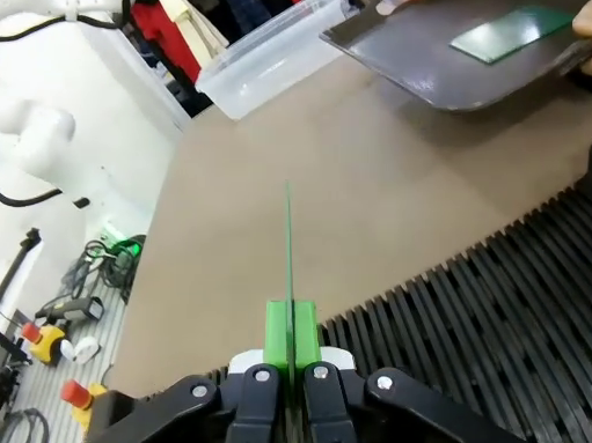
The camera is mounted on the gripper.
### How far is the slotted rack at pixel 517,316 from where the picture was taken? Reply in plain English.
Along the camera's viewing axis, the slotted rack at pixel 517,316 is 22.1 cm out.

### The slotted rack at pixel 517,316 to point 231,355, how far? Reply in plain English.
The vector from the slotted rack at pixel 517,316 to point 231,355 has a length of 23.0 cm.

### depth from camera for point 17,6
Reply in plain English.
Measured from the camera, point 17,6 is 72.1 cm away.

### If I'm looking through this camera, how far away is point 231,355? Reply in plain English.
The z-distance from the camera to point 231,355 is 34.3 cm.

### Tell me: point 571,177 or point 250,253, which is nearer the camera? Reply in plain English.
Out of point 571,177 and point 250,253, closest to the camera is point 571,177.

